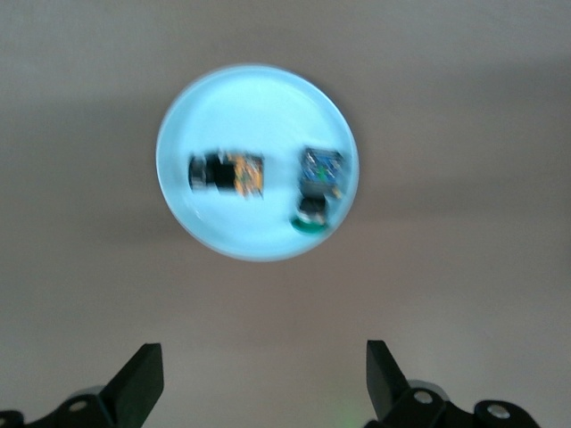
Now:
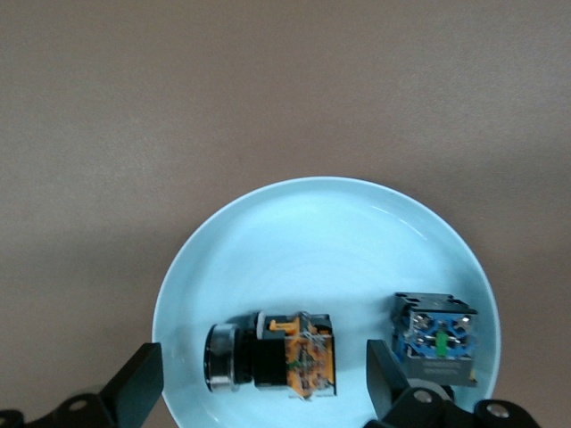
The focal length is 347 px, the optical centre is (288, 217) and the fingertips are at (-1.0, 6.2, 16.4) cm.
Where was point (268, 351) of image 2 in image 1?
[225, 169]
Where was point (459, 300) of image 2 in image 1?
[338, 153]
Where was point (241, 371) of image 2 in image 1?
[209, 178]
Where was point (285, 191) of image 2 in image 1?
[240, 72]
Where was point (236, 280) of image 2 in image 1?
[208, 128]
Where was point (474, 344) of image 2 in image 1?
[339, 177]
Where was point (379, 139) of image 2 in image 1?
[304, 44]
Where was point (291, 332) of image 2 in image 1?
[239, 161]
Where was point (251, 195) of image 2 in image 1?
[218, 73]
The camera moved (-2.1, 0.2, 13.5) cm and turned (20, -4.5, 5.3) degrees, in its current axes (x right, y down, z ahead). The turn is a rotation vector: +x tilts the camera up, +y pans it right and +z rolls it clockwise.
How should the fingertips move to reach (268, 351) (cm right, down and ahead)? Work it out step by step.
In image 1: (225, 169)
Lens distortion: small
Corrected for the turn = (225, 169) rotated by (-20, 4.5, -5.3) degrees = (254, 296)
Shift in y = 296 - 351 = -55 px
Pixels from centre = 296 - 217 = 79 px
Depth = (focal length * move down - pixels from centre * move ahead) / shift = (347 * 0.2 - 79 * 13.5) / (-55) = (69.4 - 1066.5) / (-55) = -997.1 / (-55) = 18.1 cm
Right of the camera = (x - centre x) * depth / focal length = (268 - 288) * 18.1 / 347 = -1.0 cm
Down from the camera = (y - centre y) * depth / focal length = (351 - 217) * 18.1 / 347 = 7.0 cm
From the fingertips = (right, down, depth) - fingertips = (-1.0, 7.0, 18.1) - (-1.0, 6.2, 16.4) = (0.0, 0.8, 1.7) cm
Would the fingertips close on that exact spot? no
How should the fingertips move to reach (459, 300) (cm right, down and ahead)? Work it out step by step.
In image 1: (338, 153)
Lens distortion: small
Corrected for the turn = (338, 153) rotated by (-20, 4.5, -5.3) degrees = (366, 270)
Shift in x = 366 - 459 = -93 px
Pixels from centre = 366 - 288 = 78 px
Depth = (focal length * move right - pixels from centre * move ahead) / shift = (347 * (-2.1) - 78 * 13.5) / (-93) = (-728.7 - 1053) / (-93) = -1781.7 / (-93) = 19.2 cm
Right of the camera = (x - centre x) * depth / focal length = (459 - 288) * 19.2 / 347 = 9.5 cm
Down from the camera = (y - centre y) * depth / focal length = (300 - 217) * 19.2 / 347 = 4.6 cm
From the fingertips = (right, down, depth) - fingertips = (9.5, 4.6, 19.2) - (-1.0, 6.2, 16.4) = (10.5, -1.6, 2.8) cm
Would the fingertips close on that exact spot? no
